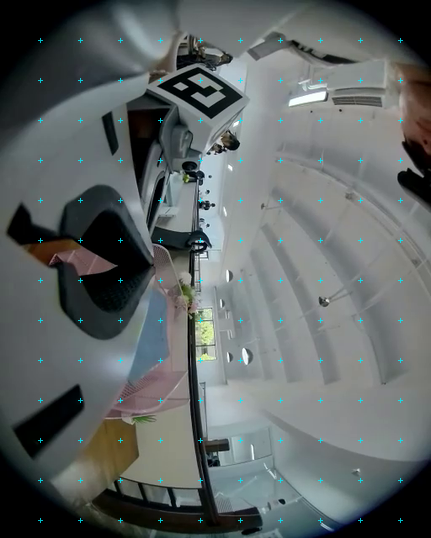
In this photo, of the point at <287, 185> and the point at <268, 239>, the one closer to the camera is the point at <287, 185>.
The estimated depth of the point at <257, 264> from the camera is 506cm.
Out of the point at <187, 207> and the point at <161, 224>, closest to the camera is the point at <161, 224>.
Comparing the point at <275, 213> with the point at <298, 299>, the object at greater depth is the point at <275, 213>.
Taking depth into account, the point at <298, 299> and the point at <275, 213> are 286cm apart.
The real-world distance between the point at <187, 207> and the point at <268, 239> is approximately 366cm.
